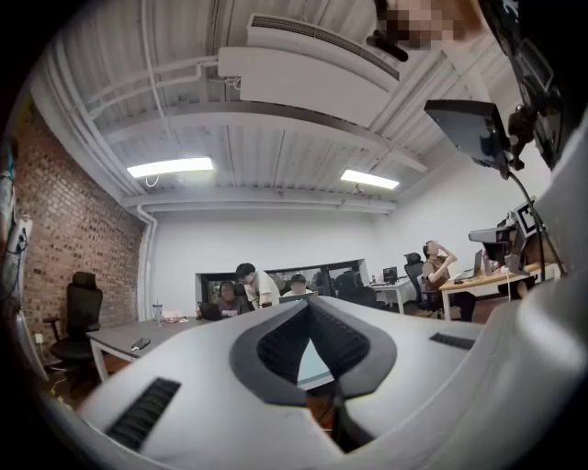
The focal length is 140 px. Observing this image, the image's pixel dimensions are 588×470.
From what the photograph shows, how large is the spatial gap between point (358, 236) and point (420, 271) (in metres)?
1.694

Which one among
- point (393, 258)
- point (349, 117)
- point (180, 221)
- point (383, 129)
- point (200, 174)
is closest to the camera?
point (349, 117)

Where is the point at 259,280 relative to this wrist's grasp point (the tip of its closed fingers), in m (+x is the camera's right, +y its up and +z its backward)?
(-0.488, -0.501, -1.479)

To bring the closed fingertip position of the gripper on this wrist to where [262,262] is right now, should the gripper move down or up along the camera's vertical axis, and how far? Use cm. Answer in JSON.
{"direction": "down", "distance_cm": 45.6}

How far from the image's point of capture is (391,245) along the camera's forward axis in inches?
114.18

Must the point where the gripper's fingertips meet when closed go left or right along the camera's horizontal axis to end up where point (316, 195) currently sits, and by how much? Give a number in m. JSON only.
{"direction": "right", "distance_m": 0.289}

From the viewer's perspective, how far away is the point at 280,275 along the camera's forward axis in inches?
98.76

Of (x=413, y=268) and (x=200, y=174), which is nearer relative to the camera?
(x=413, y=268)

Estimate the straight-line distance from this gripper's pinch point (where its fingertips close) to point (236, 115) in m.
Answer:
1.585

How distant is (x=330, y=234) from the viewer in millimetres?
2950

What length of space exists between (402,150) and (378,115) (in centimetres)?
77.5

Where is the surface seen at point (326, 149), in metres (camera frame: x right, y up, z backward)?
(0.409, 1.291, -1.883)

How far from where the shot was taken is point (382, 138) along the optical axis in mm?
1609

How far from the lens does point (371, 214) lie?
3434 millimetres

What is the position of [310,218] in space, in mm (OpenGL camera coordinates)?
(227, 334, -2941)

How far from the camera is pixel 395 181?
1.858 meters

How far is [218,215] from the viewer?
242.7 cm

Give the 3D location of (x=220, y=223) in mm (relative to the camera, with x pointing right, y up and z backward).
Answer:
(-1489, 206, -2391)

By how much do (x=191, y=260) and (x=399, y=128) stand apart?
3939 mm

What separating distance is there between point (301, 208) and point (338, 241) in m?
1.140

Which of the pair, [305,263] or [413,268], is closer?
[413,268]

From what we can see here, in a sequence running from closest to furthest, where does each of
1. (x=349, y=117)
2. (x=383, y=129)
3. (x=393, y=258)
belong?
(x=349, y=117), (x=383, y=129), (x=393, y=258)

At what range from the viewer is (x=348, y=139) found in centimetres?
141.6

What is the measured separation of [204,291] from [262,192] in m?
2.066

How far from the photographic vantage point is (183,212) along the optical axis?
2.229 meters

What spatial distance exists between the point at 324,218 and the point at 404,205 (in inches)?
72.09

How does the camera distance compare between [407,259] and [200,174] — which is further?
[200,174]
